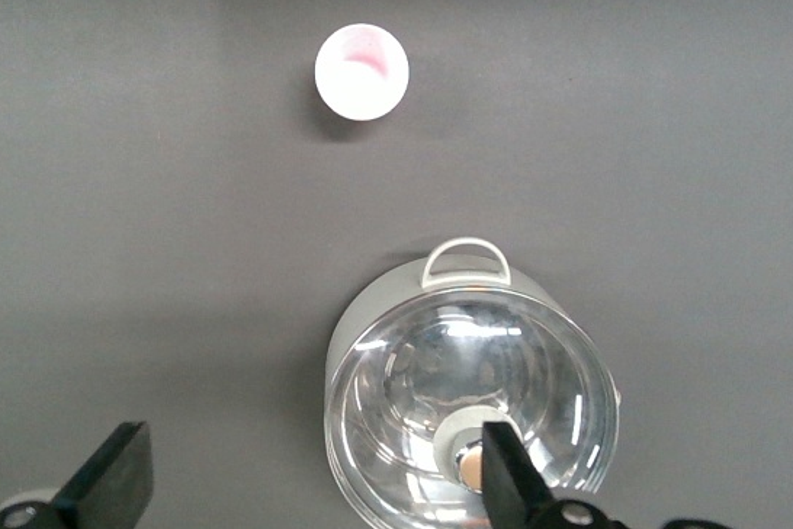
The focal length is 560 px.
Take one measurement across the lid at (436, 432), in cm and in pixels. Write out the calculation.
Real size ≈ 23.6 cm
Endpoints: (342, 488), (590, 342)
Size in the image = sqrt((590 - 342)^2 + (488 - 342)^2) = 288 px
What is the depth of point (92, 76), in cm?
54.1
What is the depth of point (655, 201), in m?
0.557
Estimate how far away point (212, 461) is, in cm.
60.8
